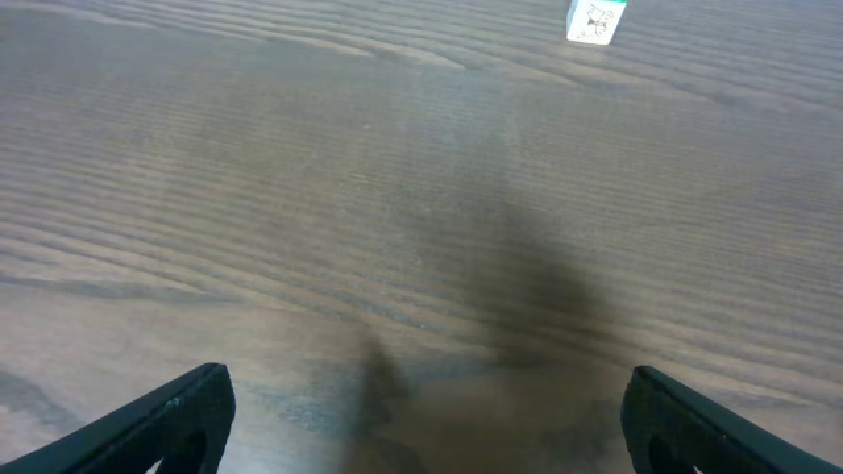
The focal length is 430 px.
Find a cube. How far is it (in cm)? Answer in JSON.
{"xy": [584, 25], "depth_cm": 28.7}
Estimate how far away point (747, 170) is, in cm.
24.1
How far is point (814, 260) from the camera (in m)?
0.212
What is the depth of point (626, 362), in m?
0.185
